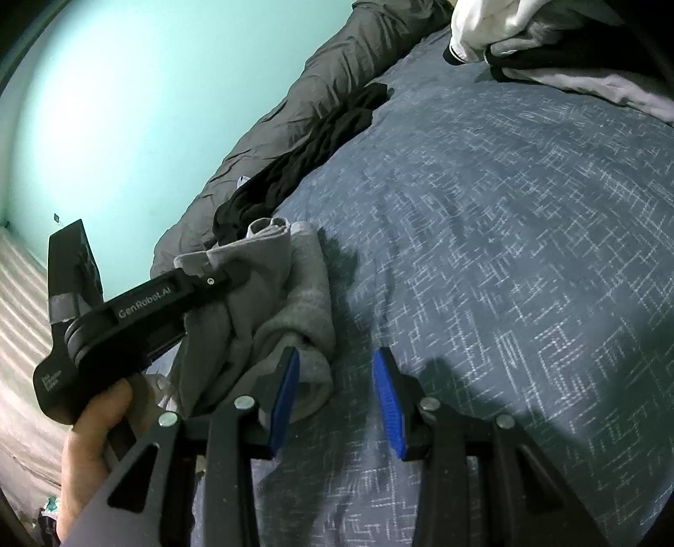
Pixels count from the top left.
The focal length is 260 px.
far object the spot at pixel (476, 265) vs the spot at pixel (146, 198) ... spot at pixel (146, 198)
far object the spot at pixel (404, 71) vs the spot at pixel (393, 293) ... spot at pixel (404, 71)
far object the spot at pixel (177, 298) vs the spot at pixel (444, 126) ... spot at pixel (444, 126)
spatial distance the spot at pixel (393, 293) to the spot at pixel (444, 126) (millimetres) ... 221
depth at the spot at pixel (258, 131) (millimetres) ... 821
